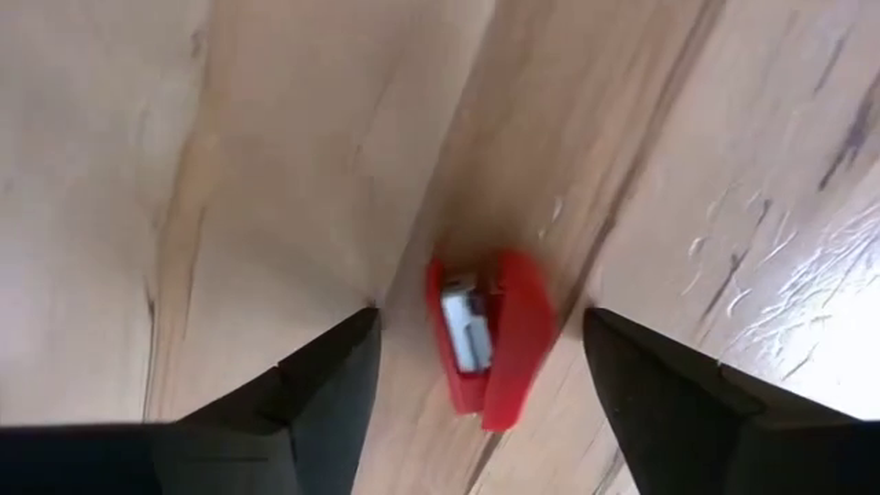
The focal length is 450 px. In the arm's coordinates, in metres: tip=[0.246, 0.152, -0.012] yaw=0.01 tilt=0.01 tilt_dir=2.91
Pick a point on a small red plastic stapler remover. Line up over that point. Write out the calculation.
Small red plastic stapler remover: at (492, 315)
Spot straight below the gripper: (489, 324)
Offset right in the image ≈ -0.001 m
Offset up in the image ≈ 0.006 m
Image right, in the arm's axes = (cos(yaw), sin(yaw)) = (cos(0.01), sin(0.01)) = (1.000, 0.010)
Image up, in the arm's axes = (-sin(yaw), cos(yaw)) = (-0.010, 1.000)
Move = offset right × image right + offset up × image up = -0.001 × (1.000, 0.010) + 0.006 × (-0.010, 1.000) = (-0.001, 0.006) m
Target = tip + move = (0.246, 0.152) + (-0.001, 0.006) = (0.245, 0.158) m
Length of the move = √((-0.001)² + 0.006²) = 0.006 m
Lined up to begin with (within 0.02 m)? 0.006 < 0.02, so yes
